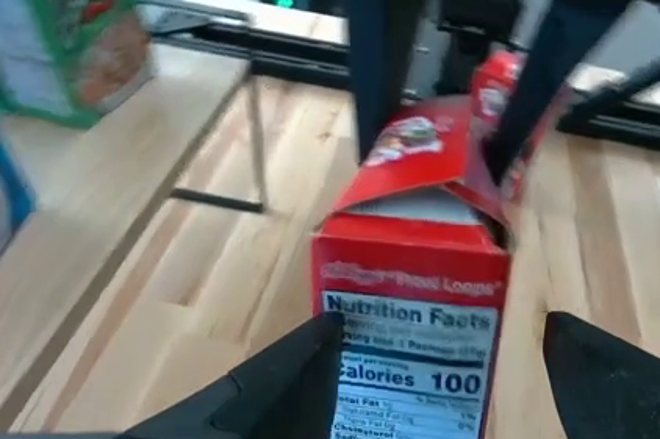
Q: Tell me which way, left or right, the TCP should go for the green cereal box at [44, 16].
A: Going by the photo, left.
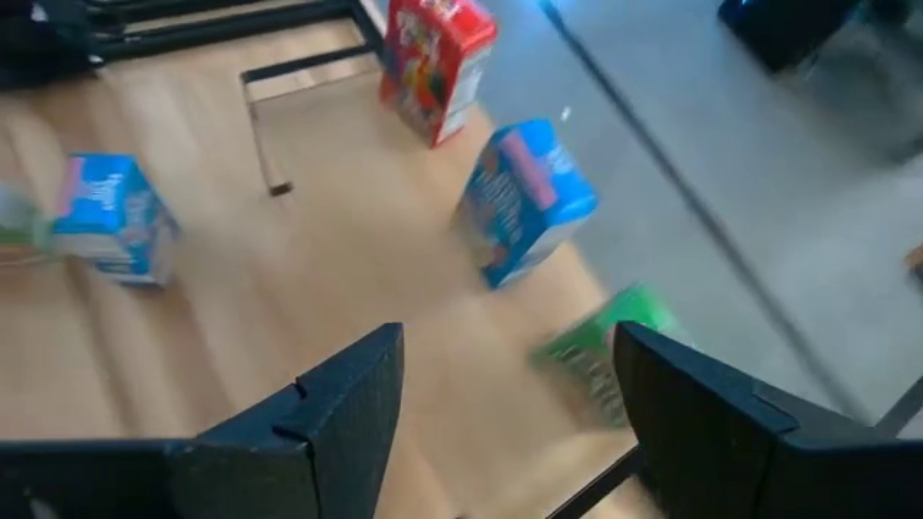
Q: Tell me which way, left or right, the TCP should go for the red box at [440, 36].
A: Going by the photo, left.
